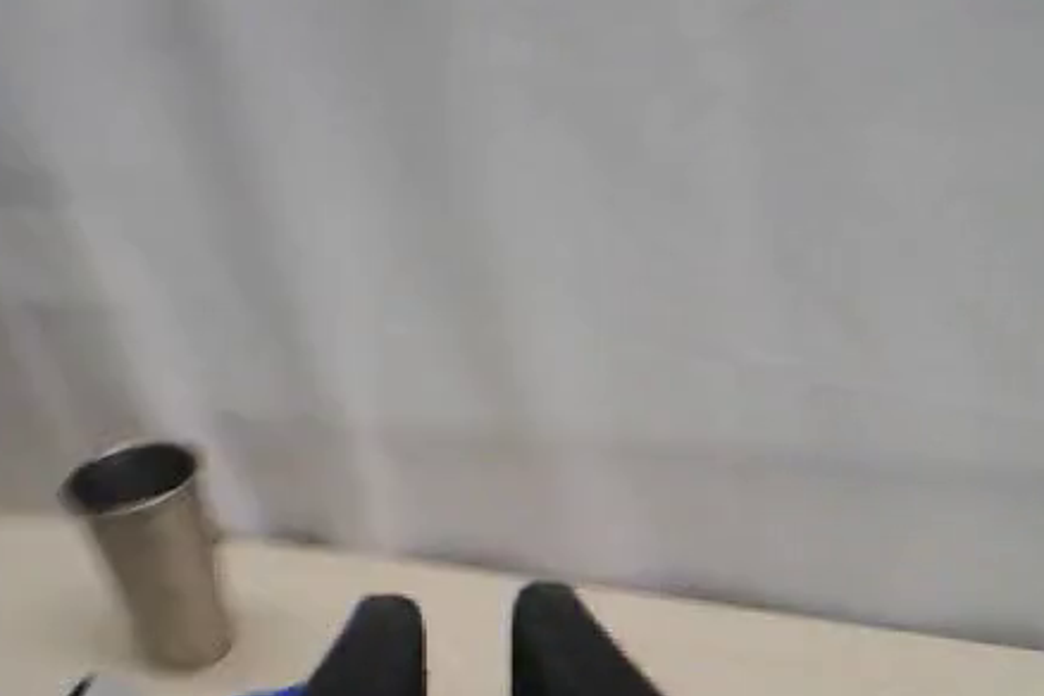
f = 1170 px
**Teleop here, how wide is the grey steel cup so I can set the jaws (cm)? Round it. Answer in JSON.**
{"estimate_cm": 7}

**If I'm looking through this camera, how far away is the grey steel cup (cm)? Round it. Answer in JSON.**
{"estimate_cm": 79}

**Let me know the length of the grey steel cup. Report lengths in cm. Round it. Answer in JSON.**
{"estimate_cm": 16}

